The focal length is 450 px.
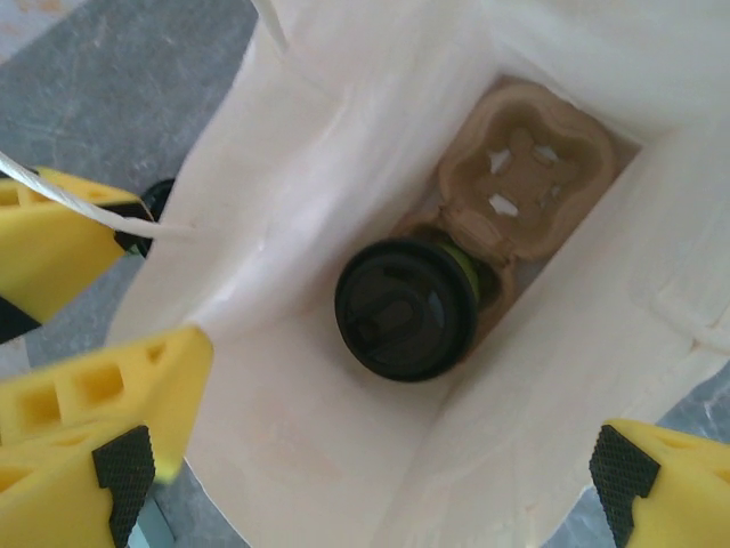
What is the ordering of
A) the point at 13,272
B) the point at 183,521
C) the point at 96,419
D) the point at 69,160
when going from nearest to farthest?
the point at 96,419
the point at 13,272
the point at 183,521
the point at 69,160

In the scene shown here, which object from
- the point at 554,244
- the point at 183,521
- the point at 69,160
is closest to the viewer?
the point at 554,244

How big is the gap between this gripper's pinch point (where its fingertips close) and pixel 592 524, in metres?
0.349

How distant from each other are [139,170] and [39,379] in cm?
47.5

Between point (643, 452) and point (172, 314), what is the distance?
181mm

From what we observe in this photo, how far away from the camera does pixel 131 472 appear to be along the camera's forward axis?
8.6 cm

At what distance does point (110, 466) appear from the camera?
80 mm

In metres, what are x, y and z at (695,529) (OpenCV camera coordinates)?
(0.048, 0.038, 0.065)

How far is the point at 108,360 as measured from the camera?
0.360 ft

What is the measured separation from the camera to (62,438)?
79 mm

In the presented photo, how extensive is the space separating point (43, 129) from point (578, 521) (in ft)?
2.433

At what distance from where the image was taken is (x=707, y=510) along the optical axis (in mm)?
63

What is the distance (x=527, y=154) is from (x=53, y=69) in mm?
595

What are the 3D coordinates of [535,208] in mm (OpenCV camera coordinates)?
(127, -48, 342)

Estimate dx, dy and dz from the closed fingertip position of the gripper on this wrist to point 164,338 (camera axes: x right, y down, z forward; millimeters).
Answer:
(-55, -17, 25)

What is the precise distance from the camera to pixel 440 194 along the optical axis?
0.347 metres

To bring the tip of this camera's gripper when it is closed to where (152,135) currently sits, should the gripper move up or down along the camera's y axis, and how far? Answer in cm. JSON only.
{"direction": "up", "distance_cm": 18.9}

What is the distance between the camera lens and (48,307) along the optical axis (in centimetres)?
16.7

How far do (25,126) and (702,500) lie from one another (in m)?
0.767

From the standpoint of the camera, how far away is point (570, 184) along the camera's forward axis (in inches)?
12.92

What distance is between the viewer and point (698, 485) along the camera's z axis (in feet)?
0.211

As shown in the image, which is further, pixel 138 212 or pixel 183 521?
pixel 183 521

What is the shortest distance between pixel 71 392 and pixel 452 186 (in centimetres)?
28.7

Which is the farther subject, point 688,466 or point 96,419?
point 96,419

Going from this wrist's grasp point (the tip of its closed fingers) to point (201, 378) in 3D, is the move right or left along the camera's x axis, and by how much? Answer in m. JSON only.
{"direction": "left", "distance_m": 0.048}

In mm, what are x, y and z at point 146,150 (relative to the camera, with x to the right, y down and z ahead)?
(-256, -138, 509)

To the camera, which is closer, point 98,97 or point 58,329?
point 98,97
